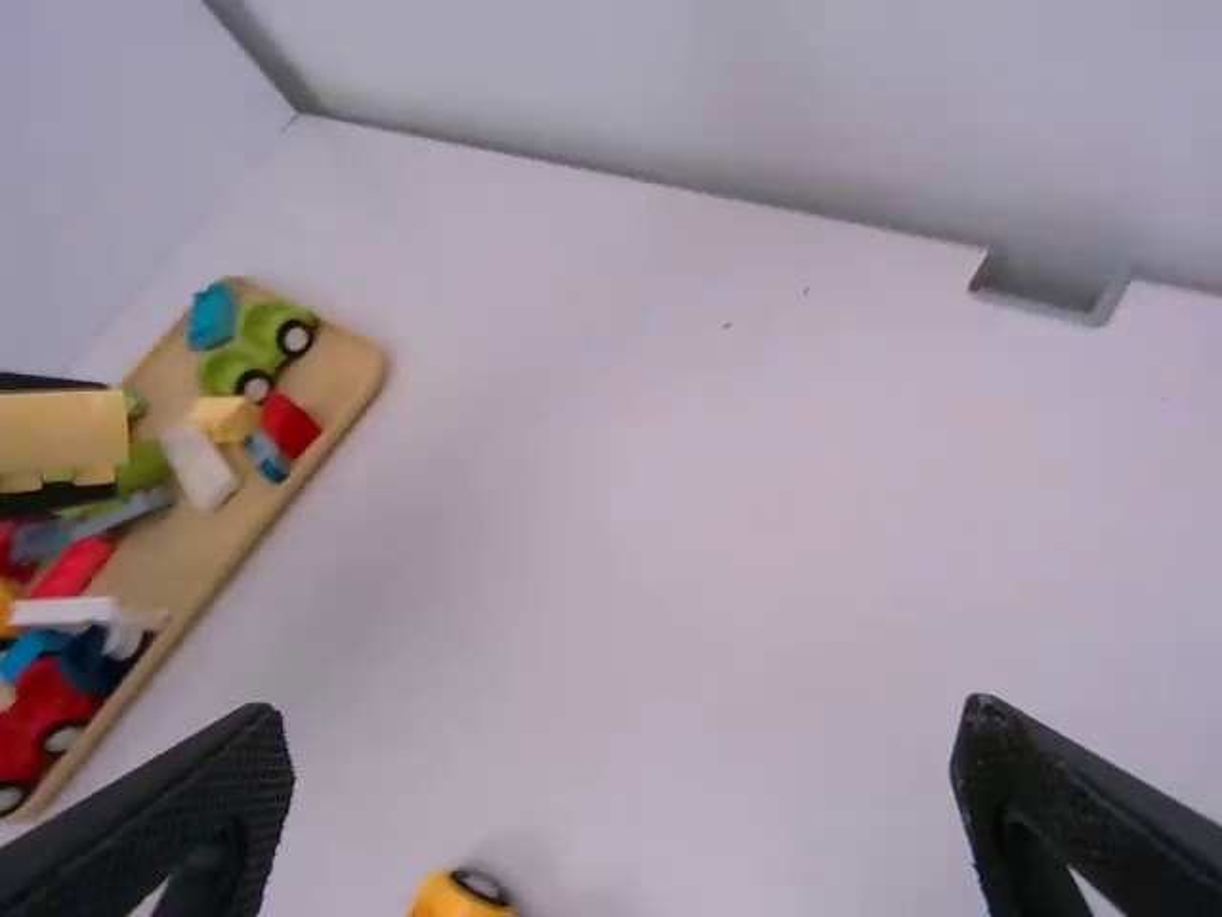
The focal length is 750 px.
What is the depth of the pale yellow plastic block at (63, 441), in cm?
20.3
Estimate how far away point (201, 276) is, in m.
0.70
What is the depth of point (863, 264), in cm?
41.9
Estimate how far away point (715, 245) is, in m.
0.47
